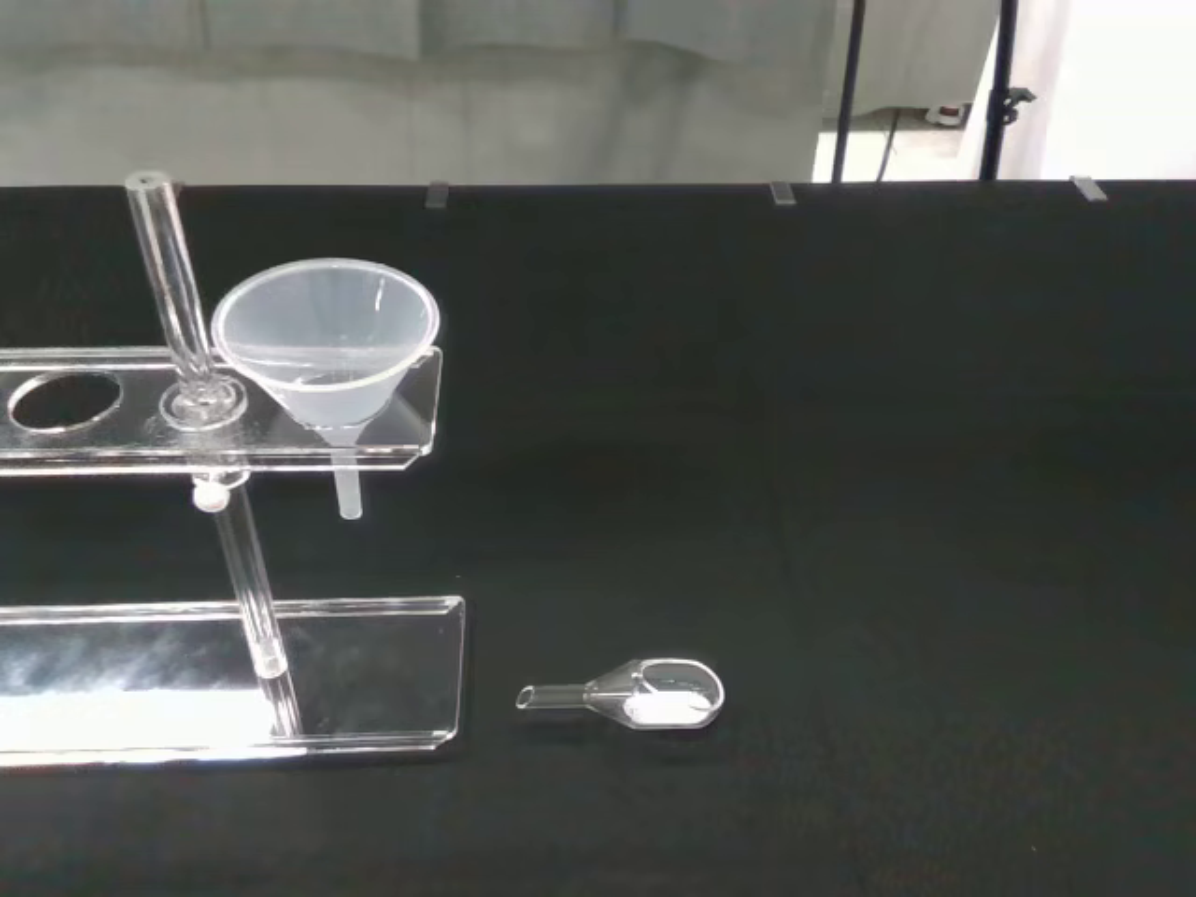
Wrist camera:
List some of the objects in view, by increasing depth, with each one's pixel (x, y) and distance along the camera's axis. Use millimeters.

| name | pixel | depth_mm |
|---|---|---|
| clear plastic funnel | [331, 341] | 494 |
| clear glass scoop | [660, 692] | 591 |
| clear acrylic funnel stand | [255, 675] | 602 |

